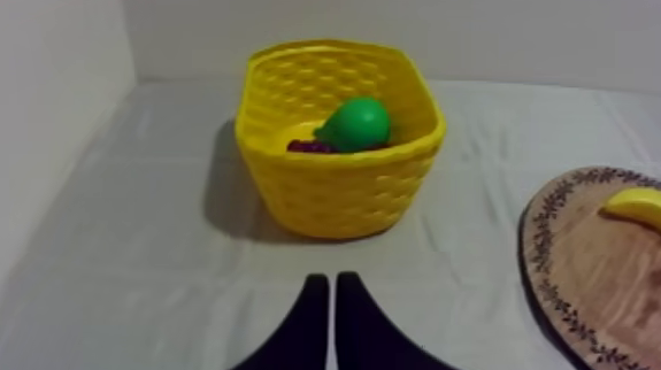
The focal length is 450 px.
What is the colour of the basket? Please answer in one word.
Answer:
Yellow
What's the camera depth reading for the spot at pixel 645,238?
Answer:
Approximately 42.2 centimeters
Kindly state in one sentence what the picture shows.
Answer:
The picture shows a gripper facing a container with fruit-like items inside, beside a round decorated board on a light-coloured surface.
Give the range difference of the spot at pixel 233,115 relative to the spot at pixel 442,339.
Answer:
Approximately 26.4 centimeters
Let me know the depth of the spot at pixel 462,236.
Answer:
Approximately 44.5 centimeters
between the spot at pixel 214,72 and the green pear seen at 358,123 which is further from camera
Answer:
The spot at pixel 214,72
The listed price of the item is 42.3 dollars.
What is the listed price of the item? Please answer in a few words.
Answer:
42.3 dollars
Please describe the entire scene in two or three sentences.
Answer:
A woven-textured basket holding a green, pear-shaped item and something dark purple stands on a pale surface near a white wall. To the right, a round brown board with a dark leafy border is partly visible, with a yellow object resting on it. The dark tips of a gripper appear at the bottom of the picture.
